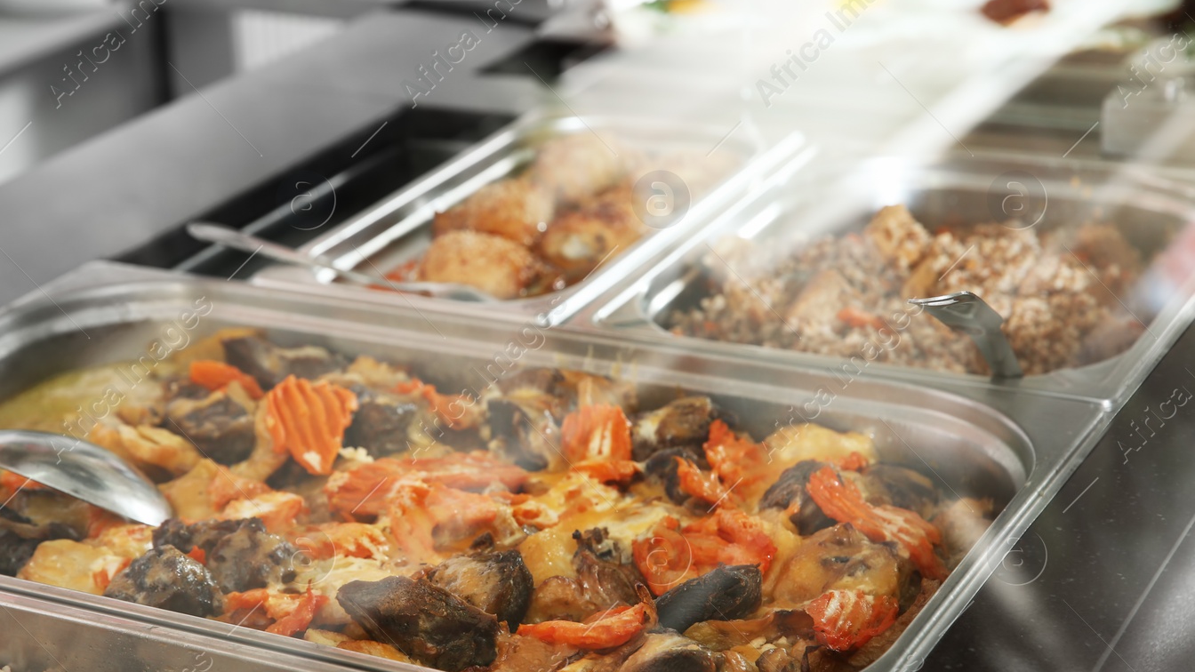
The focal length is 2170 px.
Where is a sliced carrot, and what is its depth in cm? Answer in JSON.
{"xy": [309, 420], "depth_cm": 99.2}
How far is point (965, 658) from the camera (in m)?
0.81
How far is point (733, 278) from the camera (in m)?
1.11
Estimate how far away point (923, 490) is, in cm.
93.1
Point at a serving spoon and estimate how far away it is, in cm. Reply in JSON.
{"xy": [331, 267], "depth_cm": 109.7}
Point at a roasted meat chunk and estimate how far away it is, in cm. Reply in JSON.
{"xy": [423, 621], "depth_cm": 83.2}
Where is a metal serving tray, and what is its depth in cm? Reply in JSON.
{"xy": [505, 159], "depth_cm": 124.9}
